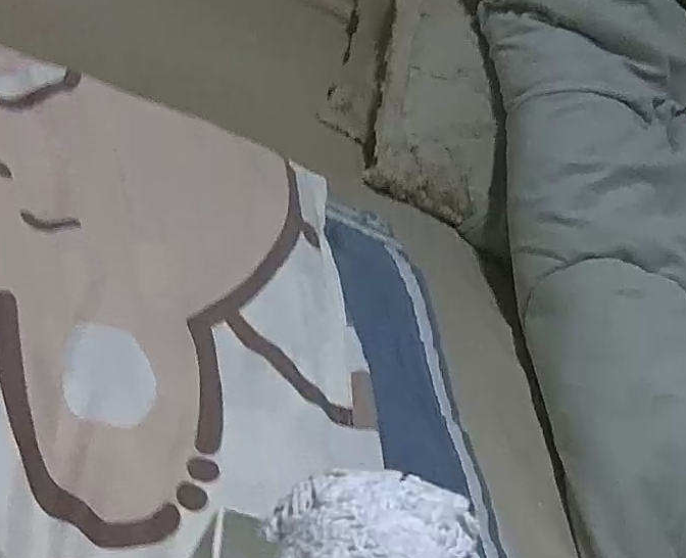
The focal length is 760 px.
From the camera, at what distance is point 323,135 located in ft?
2.415

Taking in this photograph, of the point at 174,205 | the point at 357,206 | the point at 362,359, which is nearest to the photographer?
the point at 362,359

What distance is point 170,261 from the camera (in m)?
0.398

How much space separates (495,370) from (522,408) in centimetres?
3.6

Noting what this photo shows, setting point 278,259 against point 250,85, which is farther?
point 250,85

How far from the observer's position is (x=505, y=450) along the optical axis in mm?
474

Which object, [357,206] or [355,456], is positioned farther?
[357,206]

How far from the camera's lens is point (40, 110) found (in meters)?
0.448

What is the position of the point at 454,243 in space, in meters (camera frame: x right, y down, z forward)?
(0.105, -0.035, 0.720)

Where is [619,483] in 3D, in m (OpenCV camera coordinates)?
(0.173, 0.123, 0.439)

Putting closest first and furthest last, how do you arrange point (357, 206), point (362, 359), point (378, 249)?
point (362, 359) → point (378, 249) → point (357, 206)

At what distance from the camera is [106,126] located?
46.9 centimetres

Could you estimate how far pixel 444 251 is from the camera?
68.3 cm

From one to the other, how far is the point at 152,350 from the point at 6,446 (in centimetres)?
9.4

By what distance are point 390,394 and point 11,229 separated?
21.9 centimetres

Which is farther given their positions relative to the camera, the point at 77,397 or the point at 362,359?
the point at 362,359

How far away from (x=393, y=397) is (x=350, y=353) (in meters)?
0.036

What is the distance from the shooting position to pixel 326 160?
69.7 centimetres

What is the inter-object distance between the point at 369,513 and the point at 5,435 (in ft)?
0.613

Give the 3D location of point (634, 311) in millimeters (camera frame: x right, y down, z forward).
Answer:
(214, 18, 531)

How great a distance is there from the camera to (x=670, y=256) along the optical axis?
0.583 metres

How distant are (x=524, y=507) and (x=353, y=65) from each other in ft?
1.903

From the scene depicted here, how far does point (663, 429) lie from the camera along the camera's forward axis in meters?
0.452
